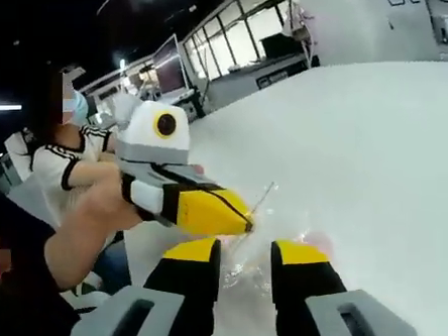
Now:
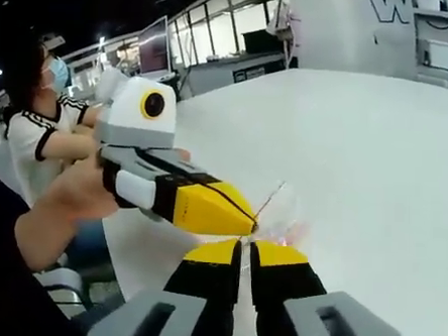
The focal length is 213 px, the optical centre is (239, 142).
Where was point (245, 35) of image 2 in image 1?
[263, 41]
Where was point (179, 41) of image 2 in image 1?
[199, 57]
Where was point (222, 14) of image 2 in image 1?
[237, 23]
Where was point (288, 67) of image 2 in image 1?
[310, 66]
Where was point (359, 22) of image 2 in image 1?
[371, 10]
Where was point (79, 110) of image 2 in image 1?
[102, 138]
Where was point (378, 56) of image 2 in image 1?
[397, 41]
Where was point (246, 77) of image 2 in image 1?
[270, 82]
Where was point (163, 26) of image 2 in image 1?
[174, 45]
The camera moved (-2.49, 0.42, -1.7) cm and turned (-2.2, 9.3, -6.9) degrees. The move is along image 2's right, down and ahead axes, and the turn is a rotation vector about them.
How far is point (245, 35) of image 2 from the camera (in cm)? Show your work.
Match in image 1: (263, 41)
Lens distortion: too large to triangulate
Depth ≈ 368.0 cm
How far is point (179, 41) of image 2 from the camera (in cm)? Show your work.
Match in image 1: (199, 57)
Lens distortion: too large to triangulate
Depth ≈ 524.9 cm
